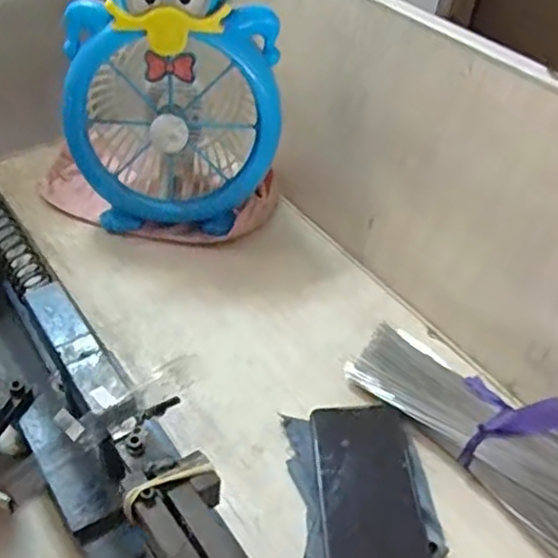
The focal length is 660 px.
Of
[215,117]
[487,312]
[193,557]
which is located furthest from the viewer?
[215,117]

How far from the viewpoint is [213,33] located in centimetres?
64.9

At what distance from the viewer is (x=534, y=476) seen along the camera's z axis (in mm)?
530

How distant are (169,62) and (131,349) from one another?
0.289 m

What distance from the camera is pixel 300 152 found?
0.819 metres

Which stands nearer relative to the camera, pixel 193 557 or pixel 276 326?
pixel 193 557

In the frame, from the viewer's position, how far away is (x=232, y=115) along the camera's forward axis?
827mm

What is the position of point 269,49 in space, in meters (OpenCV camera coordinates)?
(-0.013, -0.225, 0.674)

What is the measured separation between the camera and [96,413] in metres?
0.395

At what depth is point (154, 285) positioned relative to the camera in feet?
2.360

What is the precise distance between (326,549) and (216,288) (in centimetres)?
31.4

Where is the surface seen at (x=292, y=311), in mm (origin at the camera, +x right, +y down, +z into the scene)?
(13, 36, 707)

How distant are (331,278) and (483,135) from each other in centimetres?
23.1

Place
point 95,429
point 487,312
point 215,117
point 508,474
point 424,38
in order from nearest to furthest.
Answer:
point 95,429, point 508,474, point 424,38, point 487,312, point 215,117

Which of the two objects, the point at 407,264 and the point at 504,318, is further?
the point at 407,264

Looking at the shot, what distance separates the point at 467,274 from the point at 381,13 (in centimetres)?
25.4

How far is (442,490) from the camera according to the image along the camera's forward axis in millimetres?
570

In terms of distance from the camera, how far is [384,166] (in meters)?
0.720

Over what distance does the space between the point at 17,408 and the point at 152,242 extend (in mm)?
307

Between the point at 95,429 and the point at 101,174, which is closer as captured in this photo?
the point at 95,429

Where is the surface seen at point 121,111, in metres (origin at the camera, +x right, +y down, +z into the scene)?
(-0.191, -0.200, 0.791)

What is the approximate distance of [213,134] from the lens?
2.640 feet

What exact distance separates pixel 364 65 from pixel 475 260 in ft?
0.731
